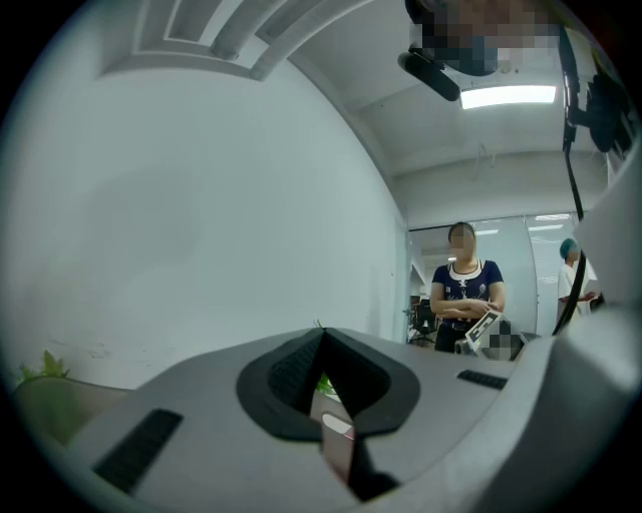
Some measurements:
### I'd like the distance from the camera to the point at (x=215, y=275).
The point at (x=215, y=275) lies at roughly 348 millimetres from the camera.

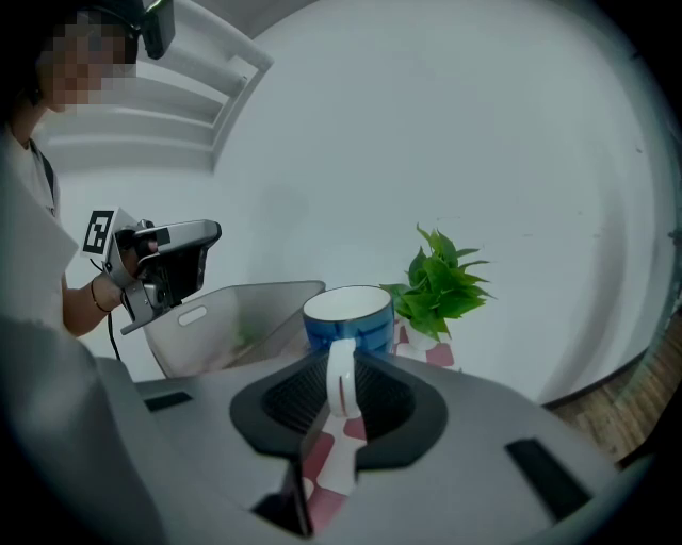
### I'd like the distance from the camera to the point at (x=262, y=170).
The point at (x=262, y=170) lies at roughly 557 millimetres from the camera.

